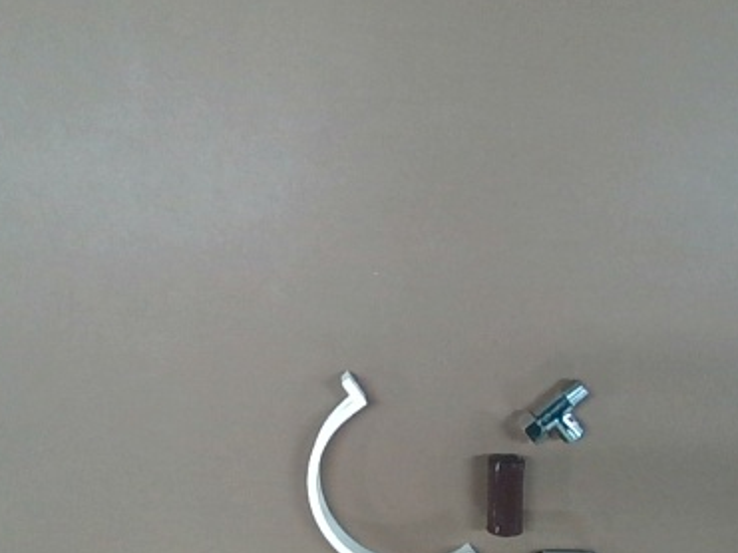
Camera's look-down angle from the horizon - 87°
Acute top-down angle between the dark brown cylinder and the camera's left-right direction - 89°
